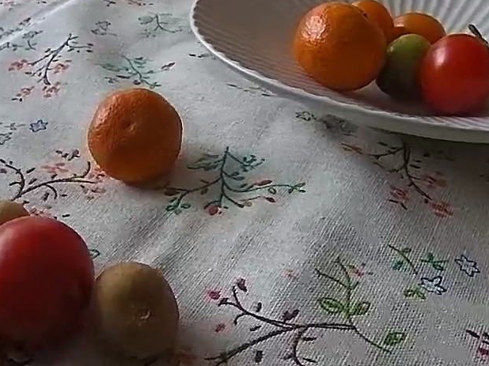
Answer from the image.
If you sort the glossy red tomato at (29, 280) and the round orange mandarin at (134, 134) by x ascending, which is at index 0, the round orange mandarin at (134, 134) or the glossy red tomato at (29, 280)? the glossy red tomato
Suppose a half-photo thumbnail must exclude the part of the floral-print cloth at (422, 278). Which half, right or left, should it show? left
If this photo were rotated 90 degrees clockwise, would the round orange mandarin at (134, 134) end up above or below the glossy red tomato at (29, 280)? below
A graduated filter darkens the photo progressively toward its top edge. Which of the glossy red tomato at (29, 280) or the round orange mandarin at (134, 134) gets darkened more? the round orange mandarin
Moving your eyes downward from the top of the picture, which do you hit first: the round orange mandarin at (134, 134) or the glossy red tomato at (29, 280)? the round orange mandarin
